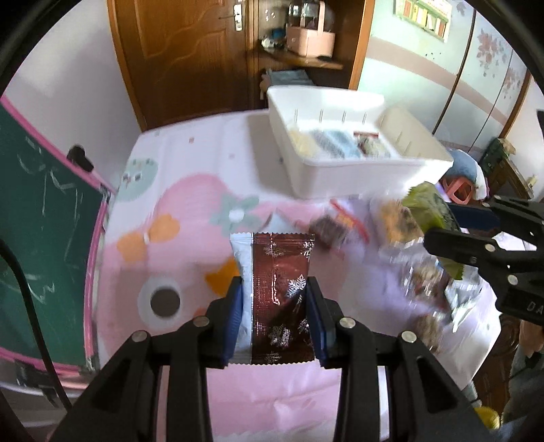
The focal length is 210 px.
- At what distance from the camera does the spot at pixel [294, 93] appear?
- 36.0 centimeters
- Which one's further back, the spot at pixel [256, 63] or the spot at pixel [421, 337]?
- the spot at pixel [256, 63]
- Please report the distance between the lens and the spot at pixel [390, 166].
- 25.0 centimeters
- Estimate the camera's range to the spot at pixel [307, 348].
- 10.7 centimeters
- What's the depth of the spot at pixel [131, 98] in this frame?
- 101.0 centimeters
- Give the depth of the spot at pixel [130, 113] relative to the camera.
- 104.1 centimeters
